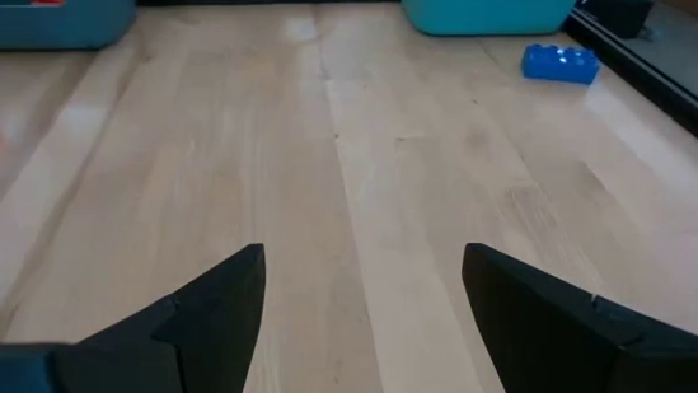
Q1. From the camera's view, if the gripper moved a little leftward, would the space between it and the blue block at x=553, y=64 get larger or smaller?
Options: larger | smaller
A1. larger

Q2. With sorted(objs, key=lambda o: -o.x), would the blue block at x=553, y=64 appear before or after a detection at the image's centre column?
Options: before | after
A2. before

